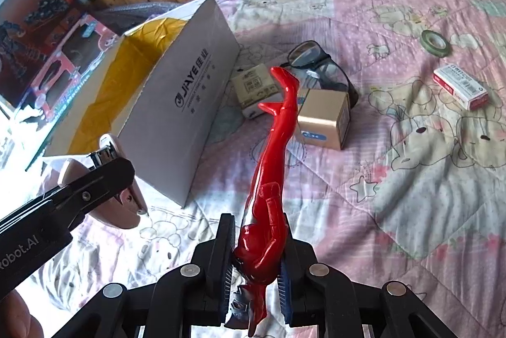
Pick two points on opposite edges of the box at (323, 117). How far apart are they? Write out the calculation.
Real size ≈ 5.9 cm
Endpoints: (321, 146), (325, 89)
Size in pixels = √((325 − 321)² + (146 − 89)²) = 57 px
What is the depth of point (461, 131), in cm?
20.4
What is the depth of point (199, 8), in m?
0.323
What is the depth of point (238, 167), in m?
0.297
